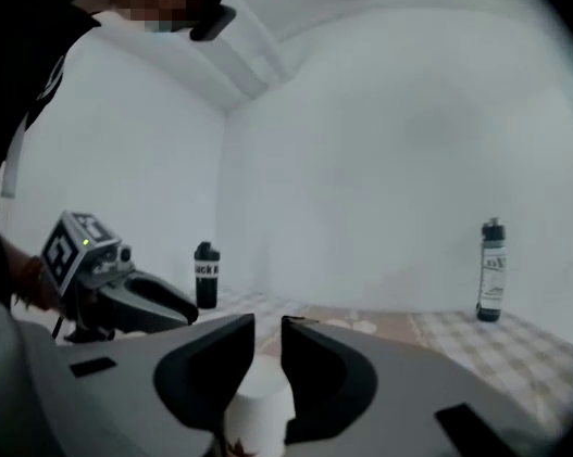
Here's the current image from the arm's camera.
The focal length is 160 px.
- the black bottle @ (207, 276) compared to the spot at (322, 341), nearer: spot at (322, 341)
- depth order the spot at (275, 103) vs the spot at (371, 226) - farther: spot at (275, 103)
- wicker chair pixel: No wicker chair visible
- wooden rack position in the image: Not in frame
